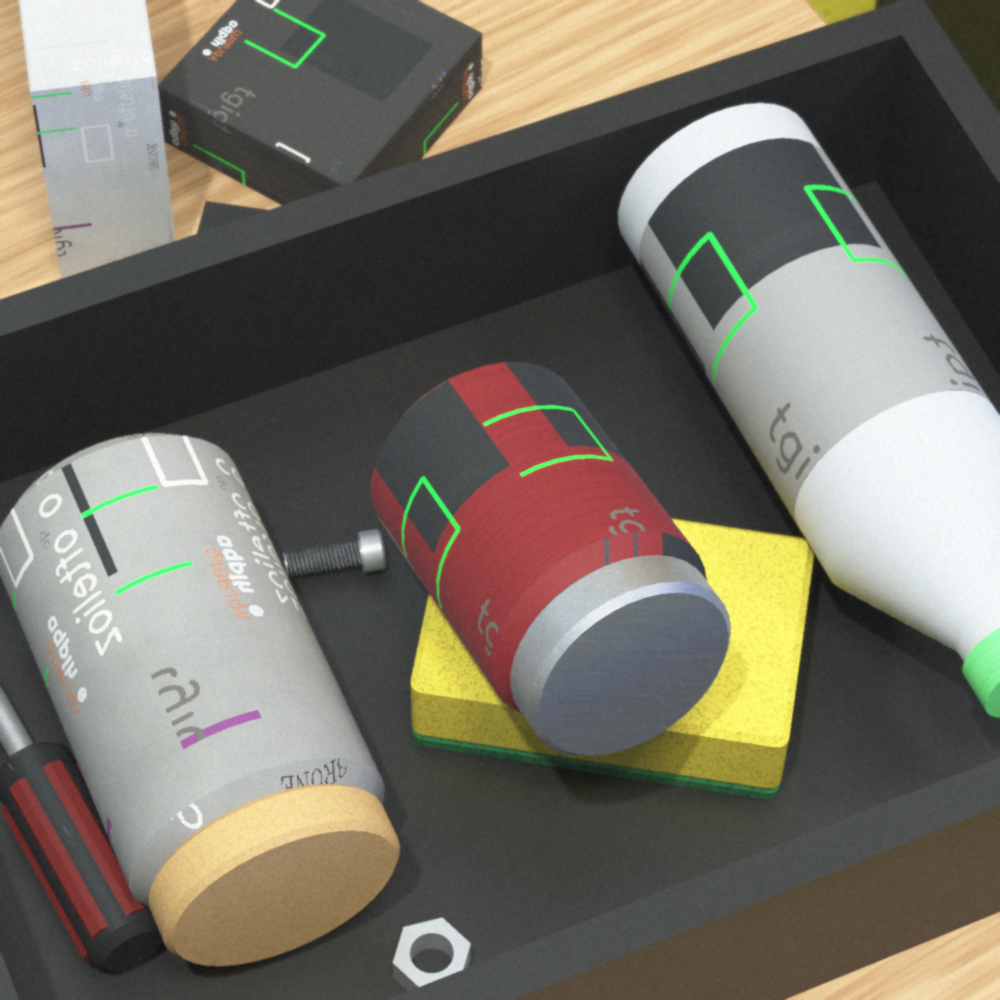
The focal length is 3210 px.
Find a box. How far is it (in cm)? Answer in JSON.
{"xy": [319, 91], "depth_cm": 103.5}
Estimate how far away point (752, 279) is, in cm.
93.5
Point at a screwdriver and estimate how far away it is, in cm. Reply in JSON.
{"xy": [71, 849], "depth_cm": 89.0}
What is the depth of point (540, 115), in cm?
106.9
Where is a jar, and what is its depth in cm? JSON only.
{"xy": [196, 699], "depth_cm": 85.5}
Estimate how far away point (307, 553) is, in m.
0.962
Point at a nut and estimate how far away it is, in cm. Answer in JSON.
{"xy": [424, 940], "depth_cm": 89.6}
